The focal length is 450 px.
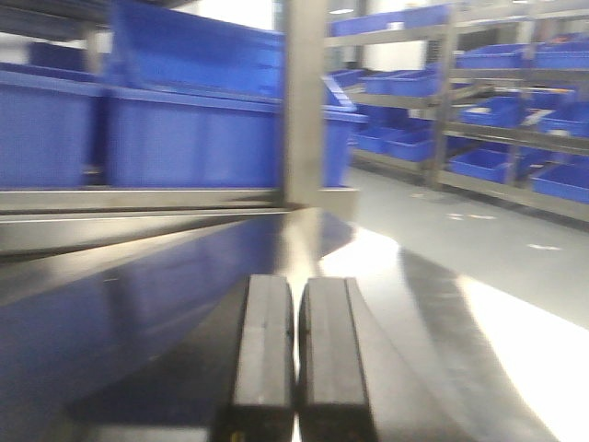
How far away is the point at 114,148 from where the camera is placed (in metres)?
0.652

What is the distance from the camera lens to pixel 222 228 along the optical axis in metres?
0.662

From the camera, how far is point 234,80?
3.472ft

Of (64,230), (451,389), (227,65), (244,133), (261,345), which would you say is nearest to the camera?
(261,345)

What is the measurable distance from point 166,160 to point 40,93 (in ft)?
0.609

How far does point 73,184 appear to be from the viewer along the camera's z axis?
62.9 centimetres

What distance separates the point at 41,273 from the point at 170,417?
0.519m

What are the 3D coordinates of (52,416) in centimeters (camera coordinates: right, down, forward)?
(-14.8, 14.0, 29.2)

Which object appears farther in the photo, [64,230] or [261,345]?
[64,230]

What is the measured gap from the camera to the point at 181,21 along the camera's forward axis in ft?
3.092

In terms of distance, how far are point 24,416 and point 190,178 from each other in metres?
0.460

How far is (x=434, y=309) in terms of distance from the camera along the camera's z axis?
432 mm

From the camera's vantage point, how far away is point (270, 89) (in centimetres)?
108.4

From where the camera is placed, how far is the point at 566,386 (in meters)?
0.329

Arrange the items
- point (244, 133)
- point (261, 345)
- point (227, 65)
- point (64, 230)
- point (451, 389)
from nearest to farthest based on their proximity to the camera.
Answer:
point (261, 345)
point (451, 389)
point (64, 230)
point (244, 133)
point (227, 65)

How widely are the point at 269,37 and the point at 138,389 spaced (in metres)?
1.031

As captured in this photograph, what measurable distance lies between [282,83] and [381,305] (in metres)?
0.412

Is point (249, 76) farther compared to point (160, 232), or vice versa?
point (249, 76)

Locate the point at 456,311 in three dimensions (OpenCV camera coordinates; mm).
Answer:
(163, 106, 428)

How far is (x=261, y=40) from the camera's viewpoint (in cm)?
102.0

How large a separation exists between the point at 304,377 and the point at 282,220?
2.024ft

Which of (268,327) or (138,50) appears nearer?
(268,327)

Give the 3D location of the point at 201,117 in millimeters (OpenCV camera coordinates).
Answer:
(-126, -126, 699)
